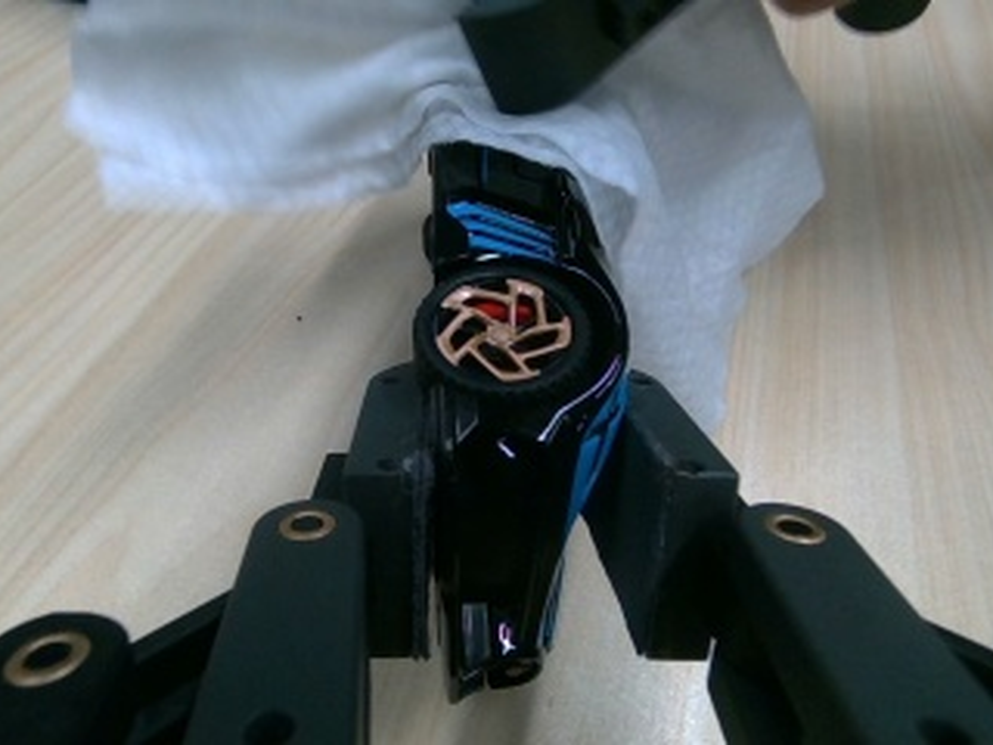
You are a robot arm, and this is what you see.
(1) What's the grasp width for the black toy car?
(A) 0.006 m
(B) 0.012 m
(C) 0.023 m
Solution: (C) 0.023 m
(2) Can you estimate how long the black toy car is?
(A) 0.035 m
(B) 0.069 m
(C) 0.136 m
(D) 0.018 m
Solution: (B) 0.069 m
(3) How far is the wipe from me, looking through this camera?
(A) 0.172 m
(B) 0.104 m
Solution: (B) 0.104 m
